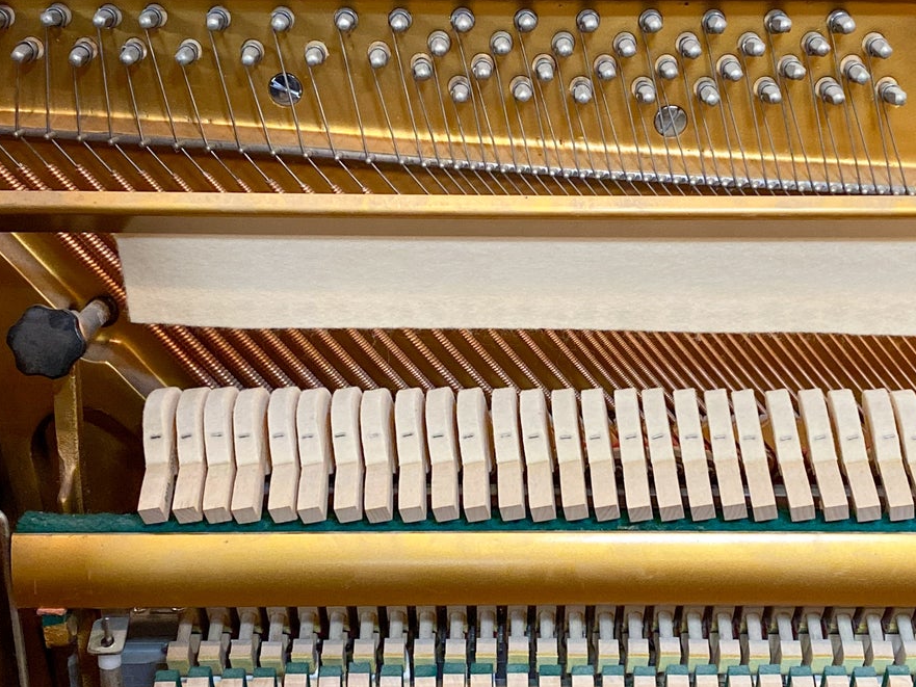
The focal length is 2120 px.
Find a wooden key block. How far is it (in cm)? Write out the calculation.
Pixel: (158, 455)
Opposite edges: (154, 523), (163, 390)
Apparent size = sqrt((163 - 154)^2 + (523 - 390)^2) = 133 px
Actual size ≈ 5.9 cm
Depth = focal length * actual size / apparent size = 2120 * 5.9 / 133 = 94.0 cm
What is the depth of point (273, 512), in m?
0.926
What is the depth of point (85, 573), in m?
0.914
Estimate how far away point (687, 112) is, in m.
0.961
